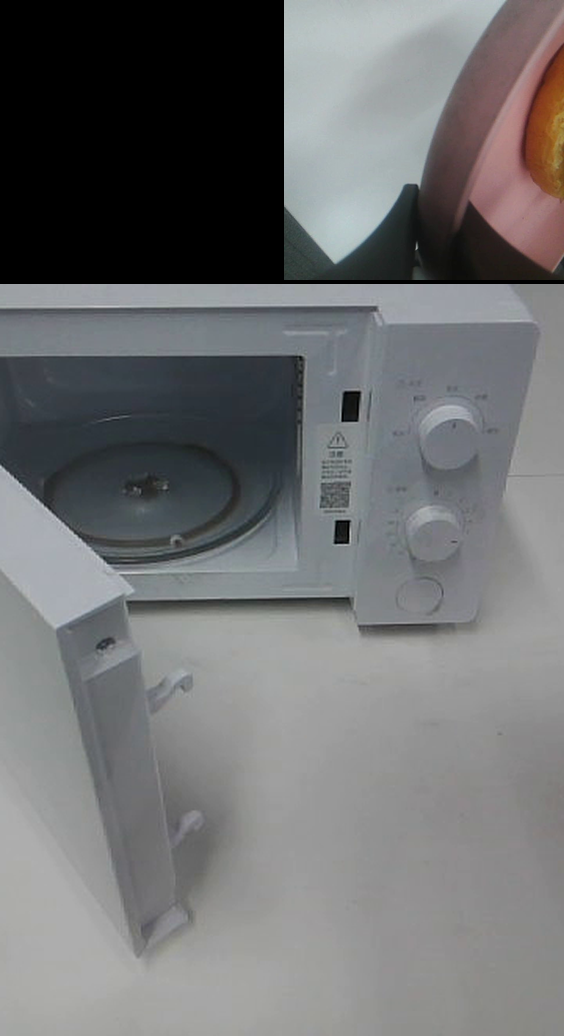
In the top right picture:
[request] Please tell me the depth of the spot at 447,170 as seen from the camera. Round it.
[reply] 8 cm.
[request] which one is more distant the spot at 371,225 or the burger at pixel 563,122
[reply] The spot at 371,225.
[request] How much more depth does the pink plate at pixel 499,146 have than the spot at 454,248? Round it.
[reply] 6 cm.
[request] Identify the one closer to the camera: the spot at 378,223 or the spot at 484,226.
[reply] The spot at 484,226.
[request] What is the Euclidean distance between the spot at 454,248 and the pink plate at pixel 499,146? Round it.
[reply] 7 cm.
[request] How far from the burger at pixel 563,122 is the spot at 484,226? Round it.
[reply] 7 cm.
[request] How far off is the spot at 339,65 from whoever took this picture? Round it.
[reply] 25 cm.
